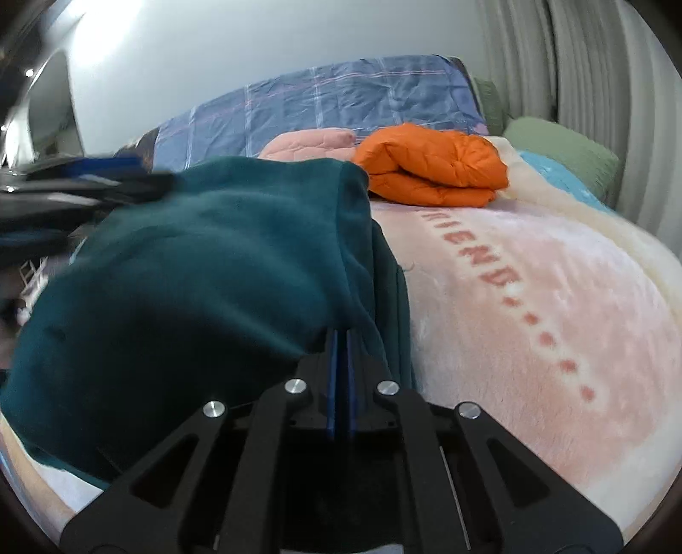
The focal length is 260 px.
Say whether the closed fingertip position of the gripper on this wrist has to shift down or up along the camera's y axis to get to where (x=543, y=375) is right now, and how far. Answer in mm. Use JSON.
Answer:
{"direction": "down", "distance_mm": 24}

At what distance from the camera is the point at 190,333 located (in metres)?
0.09

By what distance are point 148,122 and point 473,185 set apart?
1623 millimetres

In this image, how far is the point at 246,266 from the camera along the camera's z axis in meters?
0.11

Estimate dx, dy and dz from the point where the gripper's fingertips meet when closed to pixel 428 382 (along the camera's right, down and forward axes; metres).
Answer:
(0.051, 0.028, 0.012)

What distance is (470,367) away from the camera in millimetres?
138

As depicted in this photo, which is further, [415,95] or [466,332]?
[415,95]

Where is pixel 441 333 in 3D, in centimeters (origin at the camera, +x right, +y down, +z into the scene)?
(6.7, 3.9, 16.3)

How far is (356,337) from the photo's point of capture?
105 mm

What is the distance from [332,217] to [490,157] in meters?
0.29

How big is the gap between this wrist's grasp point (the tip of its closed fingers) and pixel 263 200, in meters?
0.09

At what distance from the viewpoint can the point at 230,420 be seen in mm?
65

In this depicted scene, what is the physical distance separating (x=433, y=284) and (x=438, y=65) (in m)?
1.17

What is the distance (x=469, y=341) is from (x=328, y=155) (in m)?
0.34

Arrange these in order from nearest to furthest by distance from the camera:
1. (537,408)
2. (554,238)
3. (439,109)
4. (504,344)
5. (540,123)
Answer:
(537,408) < (504,344) < (554,238) < (540,123) < (439,109)

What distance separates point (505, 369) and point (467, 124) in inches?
40.63

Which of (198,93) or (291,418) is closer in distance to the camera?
(291,418)

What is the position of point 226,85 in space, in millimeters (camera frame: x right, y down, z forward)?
(-556, -923, 950)

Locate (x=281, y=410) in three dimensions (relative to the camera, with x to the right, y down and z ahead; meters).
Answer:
(-0.017, 0.039, 0.066)

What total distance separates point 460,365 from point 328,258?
4.03 inches

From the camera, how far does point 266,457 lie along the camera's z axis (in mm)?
50

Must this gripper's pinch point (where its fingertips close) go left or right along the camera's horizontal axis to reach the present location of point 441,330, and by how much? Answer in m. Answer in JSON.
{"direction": "right", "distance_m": 0.067}

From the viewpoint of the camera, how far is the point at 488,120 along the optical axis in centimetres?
87.7

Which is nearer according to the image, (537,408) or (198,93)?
(537,408)

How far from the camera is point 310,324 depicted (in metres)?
0.11

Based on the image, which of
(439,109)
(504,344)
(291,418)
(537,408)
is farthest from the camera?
(439,109)

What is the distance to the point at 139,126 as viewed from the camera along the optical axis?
1.00 meters
